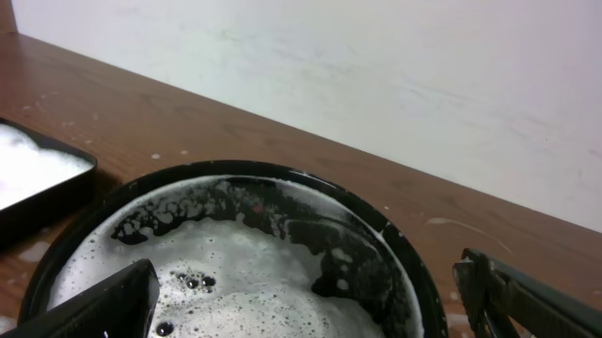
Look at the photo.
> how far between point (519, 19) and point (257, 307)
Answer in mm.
About 546mm.
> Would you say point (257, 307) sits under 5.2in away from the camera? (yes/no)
No.
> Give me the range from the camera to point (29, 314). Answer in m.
About 0.222m.
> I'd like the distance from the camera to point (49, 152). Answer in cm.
About 35.4cm.
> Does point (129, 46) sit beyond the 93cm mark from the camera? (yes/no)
No.
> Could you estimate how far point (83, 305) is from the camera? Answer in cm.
About 6.8cm.
